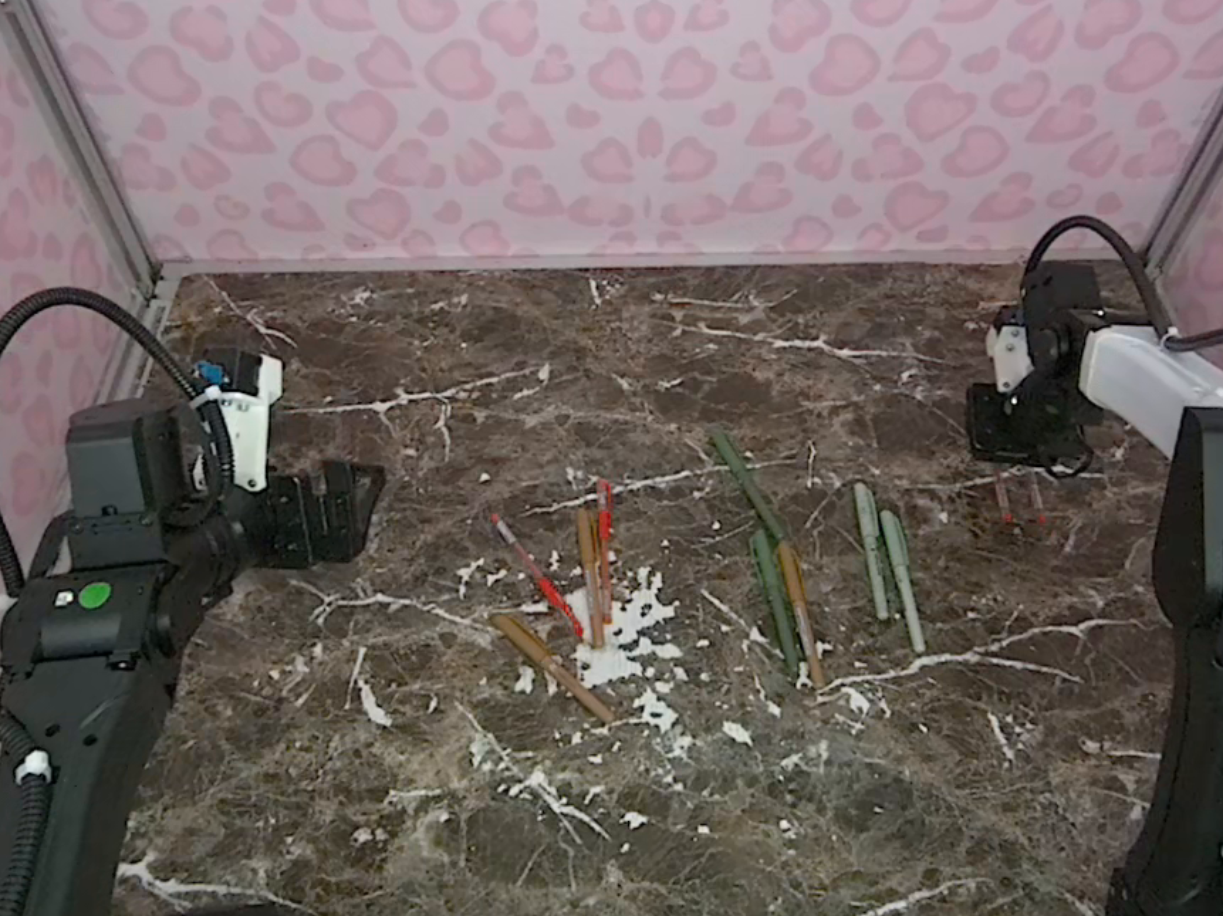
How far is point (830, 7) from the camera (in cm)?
103.0
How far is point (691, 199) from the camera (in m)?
1.204
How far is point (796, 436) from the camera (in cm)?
108.1
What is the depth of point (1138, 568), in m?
0.978
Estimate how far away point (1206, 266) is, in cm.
119.4
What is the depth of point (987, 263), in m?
1.231
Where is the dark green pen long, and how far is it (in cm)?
(716, 432), 107.1 cm
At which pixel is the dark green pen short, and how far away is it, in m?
(766, 561), 0.977 m
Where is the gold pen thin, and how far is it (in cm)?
(790, 554), 98.4 cm
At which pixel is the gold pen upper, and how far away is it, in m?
(588, 526), 1.002 m
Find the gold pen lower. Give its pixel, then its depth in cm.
(506, 621), 94.4 cm
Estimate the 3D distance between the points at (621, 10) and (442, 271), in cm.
37.0
